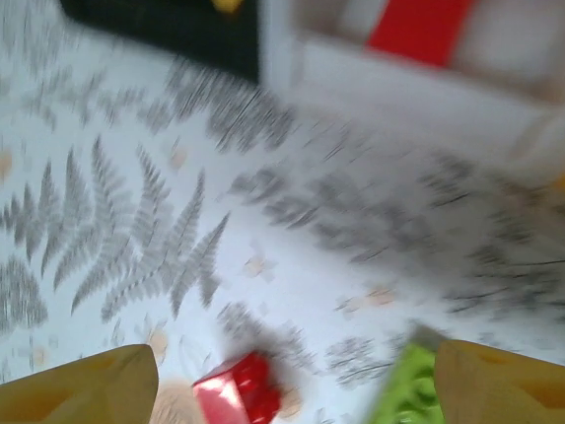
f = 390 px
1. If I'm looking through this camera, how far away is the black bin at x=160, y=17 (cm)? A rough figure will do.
18
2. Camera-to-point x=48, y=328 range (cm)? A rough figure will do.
23
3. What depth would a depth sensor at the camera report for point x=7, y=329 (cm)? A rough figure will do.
23
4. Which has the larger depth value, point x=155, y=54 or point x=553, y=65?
point x=155, y=54
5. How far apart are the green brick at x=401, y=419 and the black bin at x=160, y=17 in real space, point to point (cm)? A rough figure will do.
21
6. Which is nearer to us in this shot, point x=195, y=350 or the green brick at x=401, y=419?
green brick at x=401, y=419
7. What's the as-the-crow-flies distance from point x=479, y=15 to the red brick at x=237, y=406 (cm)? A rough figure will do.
20
